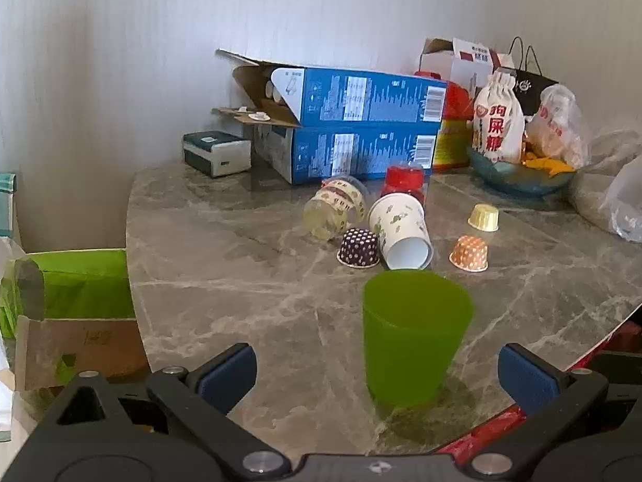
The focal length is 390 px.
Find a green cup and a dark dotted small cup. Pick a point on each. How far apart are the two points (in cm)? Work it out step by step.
Green cup: pixel (414, 337), depth ≈ 22.9 cm
Dark dotted small cup: pixel (358, 247), depth ≈ 43.3 cm
Offset in the image plane ≈ 7.3 cm
Depth offset = 43.3 − 22.9 = 20.4 cm
Straight-line distance = √(offset in the image plane² + depth offset²) = √(7.3² + 20.4²) = 21.7 cm
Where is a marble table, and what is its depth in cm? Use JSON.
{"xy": [221, 254], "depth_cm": 43.2}
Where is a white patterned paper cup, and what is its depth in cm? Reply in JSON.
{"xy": [400, 230], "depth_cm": 41.7}
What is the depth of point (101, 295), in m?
0.414
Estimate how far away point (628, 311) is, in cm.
41.3
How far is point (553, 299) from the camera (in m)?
0.425
